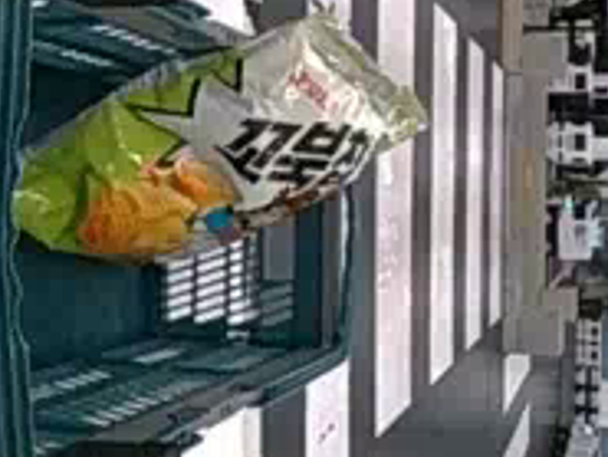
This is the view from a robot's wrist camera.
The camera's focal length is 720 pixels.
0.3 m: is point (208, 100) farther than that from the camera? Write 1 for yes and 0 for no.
1
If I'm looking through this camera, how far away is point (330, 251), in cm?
approx. 50.4 cm
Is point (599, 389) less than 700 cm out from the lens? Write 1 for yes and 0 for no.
0
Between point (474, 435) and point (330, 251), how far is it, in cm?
approx. 534.9 cm
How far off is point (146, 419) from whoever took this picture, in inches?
approx. 13.9 in
